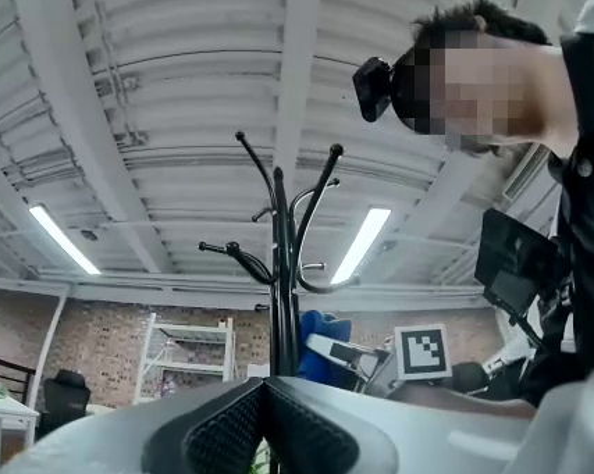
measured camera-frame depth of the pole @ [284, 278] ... 35.4 cm.
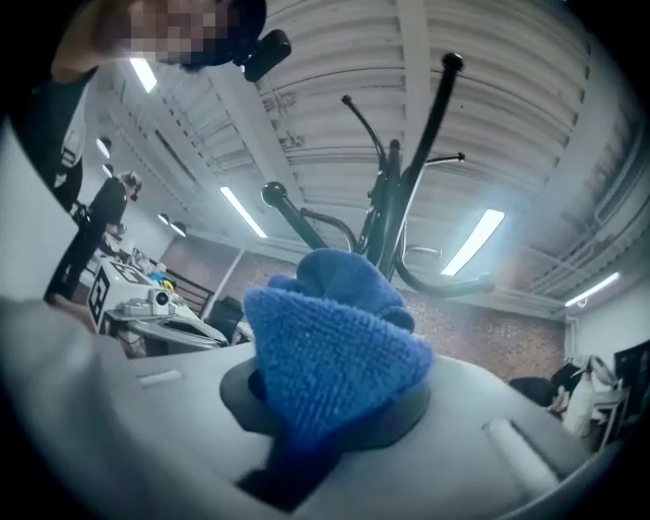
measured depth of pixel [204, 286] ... 344.9 cm.
